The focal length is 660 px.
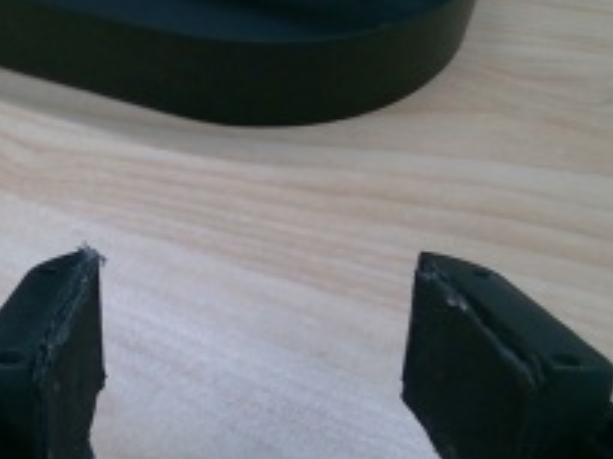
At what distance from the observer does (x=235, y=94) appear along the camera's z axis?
193 mm

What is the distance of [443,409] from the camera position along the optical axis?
0.093 meters

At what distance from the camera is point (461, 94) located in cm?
22.1

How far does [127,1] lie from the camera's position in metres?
0.238

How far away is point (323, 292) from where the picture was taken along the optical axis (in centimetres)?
16.5

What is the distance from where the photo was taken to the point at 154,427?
13.6cm

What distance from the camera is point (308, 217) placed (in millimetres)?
181

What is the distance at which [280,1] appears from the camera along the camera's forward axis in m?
0.245

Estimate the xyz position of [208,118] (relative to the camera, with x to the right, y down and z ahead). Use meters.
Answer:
(-0.030, -0.034, 0.200)

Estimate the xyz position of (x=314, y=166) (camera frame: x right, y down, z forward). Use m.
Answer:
(0.001, -0.018, 0.194)

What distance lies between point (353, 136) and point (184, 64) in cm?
5.5

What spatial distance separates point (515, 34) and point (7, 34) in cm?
17.2

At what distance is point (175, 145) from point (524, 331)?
136mm

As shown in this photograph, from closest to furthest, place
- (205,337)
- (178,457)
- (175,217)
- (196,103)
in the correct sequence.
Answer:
(178,457), (205,337), (175,217), (196,103)

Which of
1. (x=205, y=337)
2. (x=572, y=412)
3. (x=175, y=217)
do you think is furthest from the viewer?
(x=175, y=217)

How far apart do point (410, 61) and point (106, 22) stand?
3.53 inches

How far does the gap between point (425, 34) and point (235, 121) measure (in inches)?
2.36

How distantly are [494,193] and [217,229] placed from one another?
7.8 centimetres

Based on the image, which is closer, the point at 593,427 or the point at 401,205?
the point at 593,427

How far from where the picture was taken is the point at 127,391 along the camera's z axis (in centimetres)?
14.1

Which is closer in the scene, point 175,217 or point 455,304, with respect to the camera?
point 455,304

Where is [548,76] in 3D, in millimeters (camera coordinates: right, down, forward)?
(77, -49, 232)
